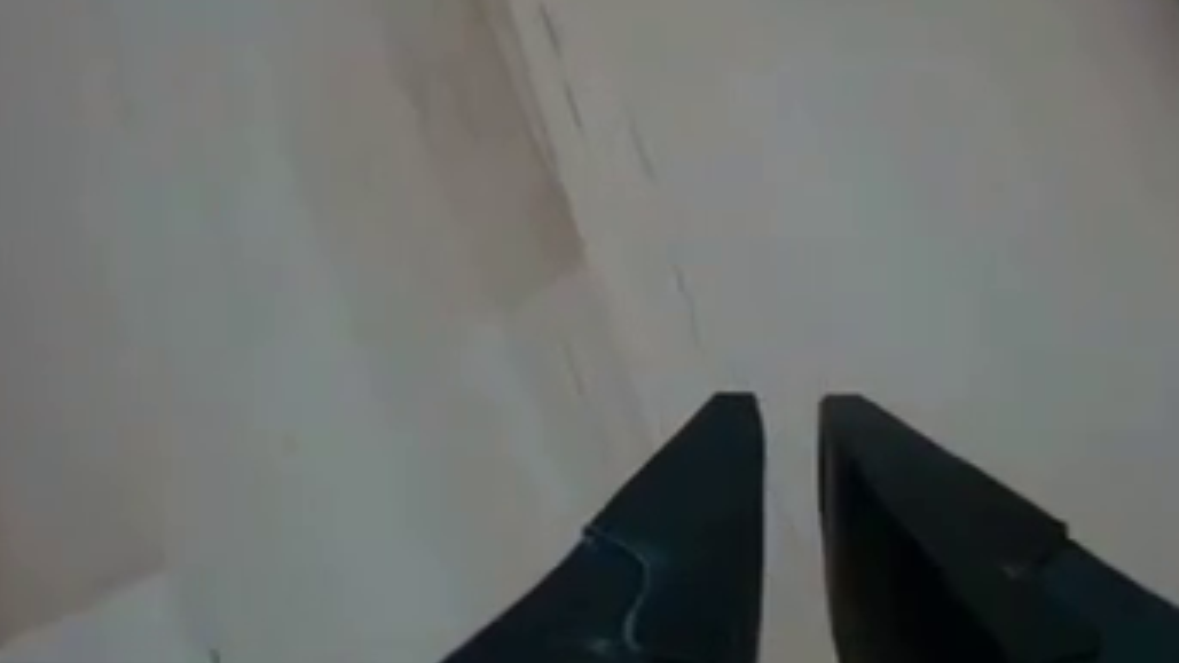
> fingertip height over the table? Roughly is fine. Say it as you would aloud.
seventy millimetres
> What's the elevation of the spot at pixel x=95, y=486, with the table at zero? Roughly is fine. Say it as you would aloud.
zero millimetres
